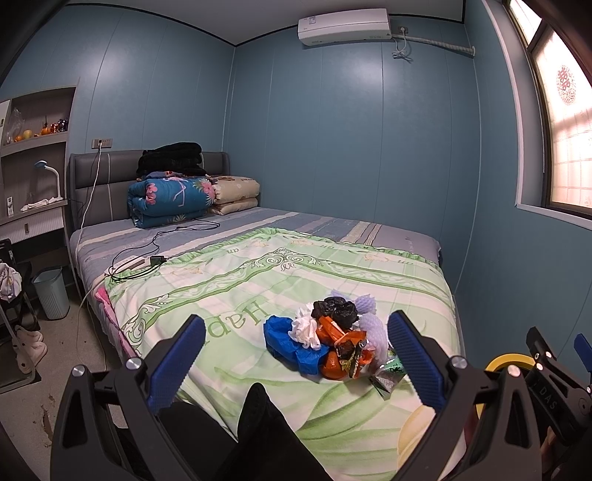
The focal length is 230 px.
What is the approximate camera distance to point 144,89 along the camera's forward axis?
1.39 m

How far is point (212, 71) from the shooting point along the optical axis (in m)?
1.96

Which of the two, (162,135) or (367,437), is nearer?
(367,437)

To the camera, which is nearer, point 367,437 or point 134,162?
point 367,437

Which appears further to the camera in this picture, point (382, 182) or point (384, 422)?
point (382, 182)

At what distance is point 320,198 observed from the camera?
6.771ft

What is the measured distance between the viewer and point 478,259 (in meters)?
1.19

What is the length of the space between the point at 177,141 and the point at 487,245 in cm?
283.7

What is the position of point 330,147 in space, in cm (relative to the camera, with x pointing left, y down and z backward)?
(-31.0, -93.6, -188.5)

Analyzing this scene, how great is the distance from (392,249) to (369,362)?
2.895ft

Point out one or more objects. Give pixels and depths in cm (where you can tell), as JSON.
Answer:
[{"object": "green bedspread", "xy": [258, 282], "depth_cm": 69.3}, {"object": "blue plastic bag", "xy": [285, 343], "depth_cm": 36.1}, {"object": "pale blue wastebasket", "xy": [51, 292]}, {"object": "black bag", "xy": [335, 309], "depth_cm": 41.0}]

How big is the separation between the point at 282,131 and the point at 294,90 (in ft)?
1.55

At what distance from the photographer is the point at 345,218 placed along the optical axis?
1986 millimetres

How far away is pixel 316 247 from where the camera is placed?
3.344 ft

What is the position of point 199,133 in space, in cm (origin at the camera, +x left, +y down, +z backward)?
(109.9, -134.2, -217.0)

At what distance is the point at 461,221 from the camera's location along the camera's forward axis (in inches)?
57.70

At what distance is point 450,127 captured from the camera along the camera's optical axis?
130.9 cm

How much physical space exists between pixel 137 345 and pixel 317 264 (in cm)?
64.7
